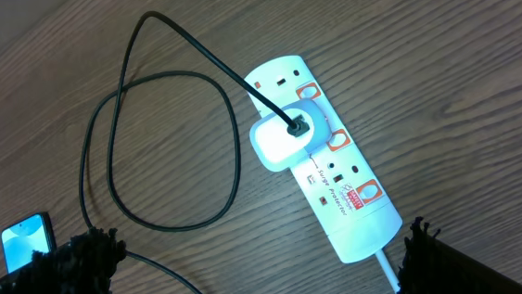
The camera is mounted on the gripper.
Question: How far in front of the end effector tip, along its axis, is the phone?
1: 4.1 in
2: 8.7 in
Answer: 2

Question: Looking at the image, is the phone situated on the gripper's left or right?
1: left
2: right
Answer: 1

